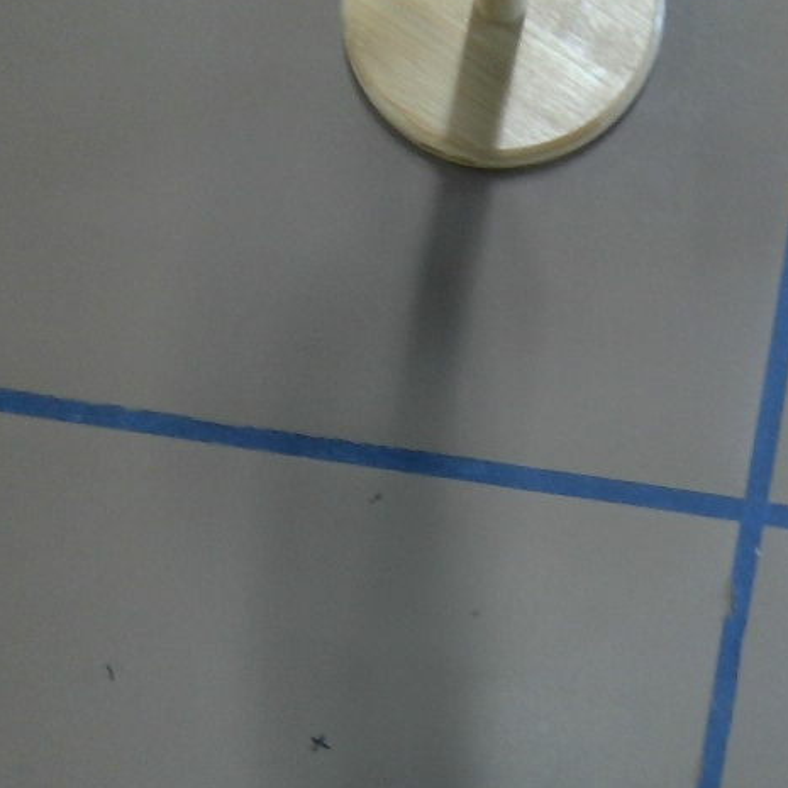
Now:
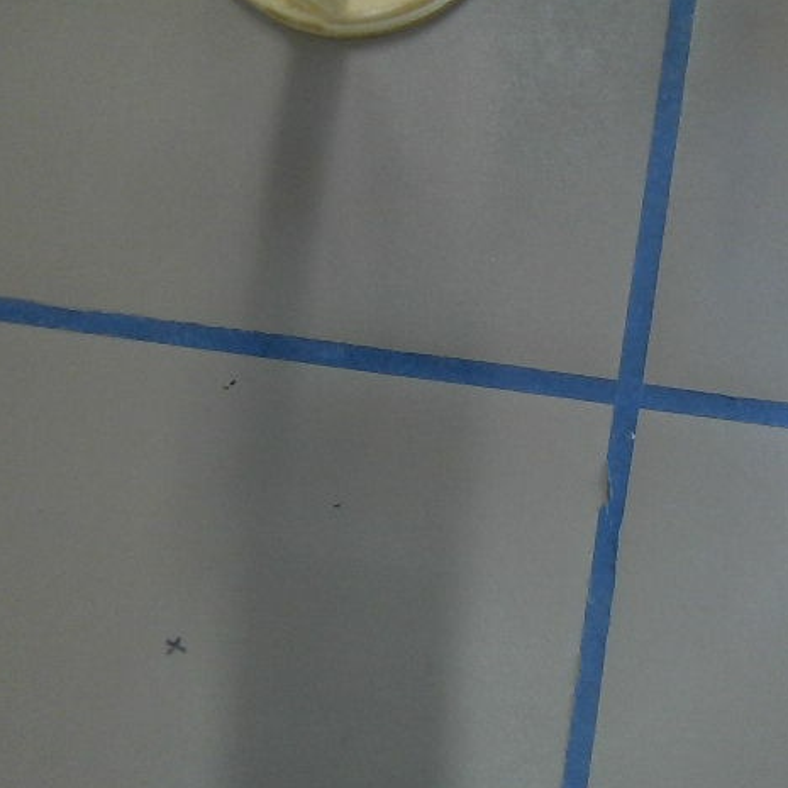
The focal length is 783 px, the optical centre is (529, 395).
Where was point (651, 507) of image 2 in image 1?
[773, 620]
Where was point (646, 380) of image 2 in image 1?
[771, 499]
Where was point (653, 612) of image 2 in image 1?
[772, 718]
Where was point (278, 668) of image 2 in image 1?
[420, 765]
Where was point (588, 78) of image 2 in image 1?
[722, 210]
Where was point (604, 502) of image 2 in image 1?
[728, 614]
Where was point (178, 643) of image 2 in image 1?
[323, 740]
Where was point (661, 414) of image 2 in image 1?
[784, 531]
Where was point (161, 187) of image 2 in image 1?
[313, 308]
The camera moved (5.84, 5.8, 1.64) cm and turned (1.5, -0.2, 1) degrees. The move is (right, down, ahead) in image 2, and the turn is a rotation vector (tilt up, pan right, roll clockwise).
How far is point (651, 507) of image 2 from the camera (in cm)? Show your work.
In image 1: (773, 620)
Lens distortion: small
Without the rotation = (773, 620) rotated by (-1.5, 0.2, -1) degrees = (782, 638)
Disparity in x = 782 - 651 = 131 px
Pixels from centre = 782 - 529 = 253 px
Depth = (focal length * move right - pixels from centre * move ahead) / disparity = (783 * 5.84 - 253 * 1.64) / 131 = (4572.72 - 414.92) / 131 = 4157.8 / 131 = 31.7 cm
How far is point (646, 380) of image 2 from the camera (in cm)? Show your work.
In image 1: (771, 499)
Lens distortion: small
Without the rotation = (771, 499) rotated by (-1.5, 0.2, -1) degrees = (777, 516)
Disparity in y = 516 - 380 = 136 px
Pixels from centre = 516 - 395 = 121 px
Depth = (focal length * move down - pixels from centre * move ahead) / disparity = (783 * 5.8 - 121 * 1.64) / 136 = (4541.4 - 198.44) / 136 = 4342.96 / 136 = 31.9 cm
